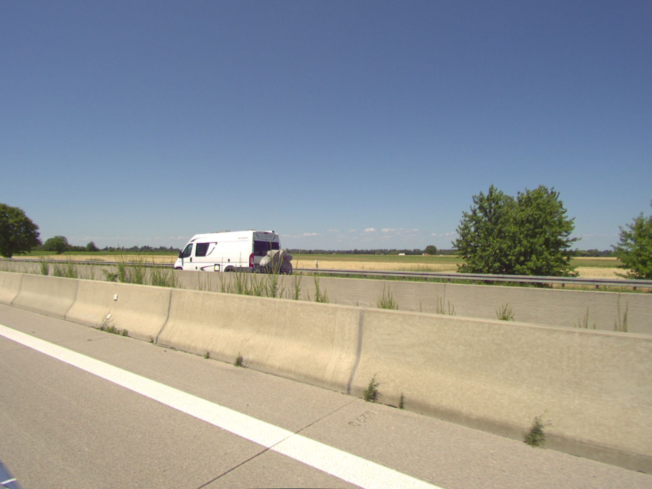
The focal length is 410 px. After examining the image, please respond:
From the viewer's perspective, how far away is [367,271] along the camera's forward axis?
85.3ft

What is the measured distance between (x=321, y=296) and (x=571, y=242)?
2314 centimetres

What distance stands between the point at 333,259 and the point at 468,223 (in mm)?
13401

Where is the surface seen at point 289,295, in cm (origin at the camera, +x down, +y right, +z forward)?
(94, -69, 765)

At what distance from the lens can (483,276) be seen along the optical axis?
2205 cm

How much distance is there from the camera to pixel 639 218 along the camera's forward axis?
863 inches

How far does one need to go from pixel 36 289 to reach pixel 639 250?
1037 inches

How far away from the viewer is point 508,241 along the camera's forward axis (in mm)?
24757

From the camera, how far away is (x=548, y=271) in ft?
78.4

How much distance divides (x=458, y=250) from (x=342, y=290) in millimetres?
22295

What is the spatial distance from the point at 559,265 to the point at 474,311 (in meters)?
21.3

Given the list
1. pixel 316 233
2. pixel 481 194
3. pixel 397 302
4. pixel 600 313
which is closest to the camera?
pixel 600 313

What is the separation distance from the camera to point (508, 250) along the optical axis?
24.7 m

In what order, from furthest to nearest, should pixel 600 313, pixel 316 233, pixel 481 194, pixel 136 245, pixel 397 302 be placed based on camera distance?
pixel 481 194 → pixel 316 233 → pixel 136 245 → pixel 397 302 → pixel 600 313

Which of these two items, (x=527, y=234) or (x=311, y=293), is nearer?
(x=311, y=293)

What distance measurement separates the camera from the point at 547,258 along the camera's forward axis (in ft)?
77.6

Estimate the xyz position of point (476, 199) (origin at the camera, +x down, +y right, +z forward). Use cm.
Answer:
(-272, 938, 2626)

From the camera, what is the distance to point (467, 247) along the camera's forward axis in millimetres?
26393

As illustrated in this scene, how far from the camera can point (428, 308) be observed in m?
6.13

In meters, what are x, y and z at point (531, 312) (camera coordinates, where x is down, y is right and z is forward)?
(0.84, 2.60, 5.35)

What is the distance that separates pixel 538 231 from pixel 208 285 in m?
21.2

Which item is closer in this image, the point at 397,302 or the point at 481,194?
the point at 397,302
